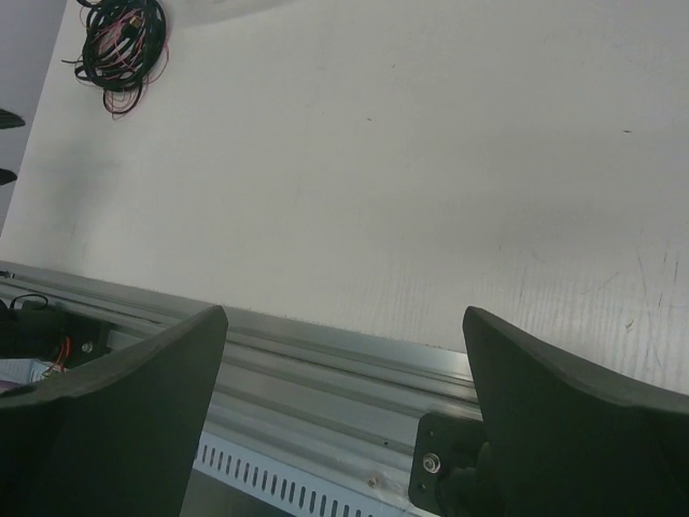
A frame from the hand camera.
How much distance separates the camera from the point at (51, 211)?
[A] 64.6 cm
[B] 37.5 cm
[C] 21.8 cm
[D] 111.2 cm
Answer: A
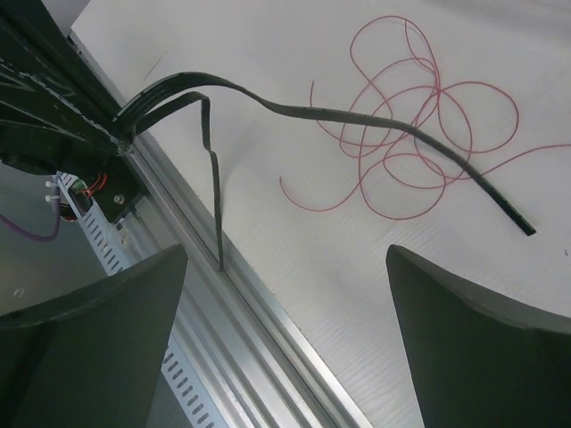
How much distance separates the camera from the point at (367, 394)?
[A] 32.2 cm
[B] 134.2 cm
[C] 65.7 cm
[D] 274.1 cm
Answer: A
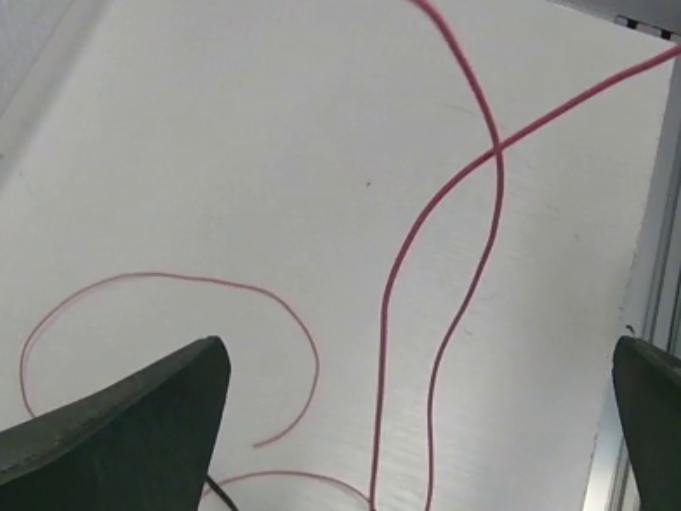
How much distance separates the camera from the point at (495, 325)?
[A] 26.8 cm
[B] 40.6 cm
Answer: B
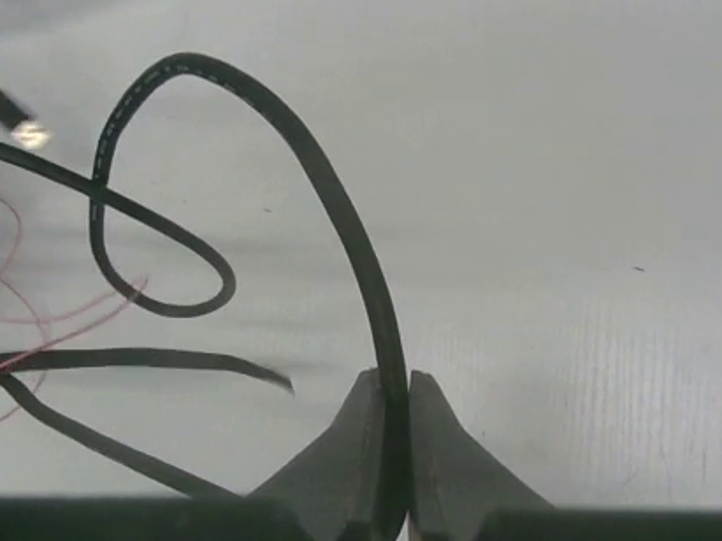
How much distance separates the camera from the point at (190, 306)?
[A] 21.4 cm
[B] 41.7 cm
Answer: B
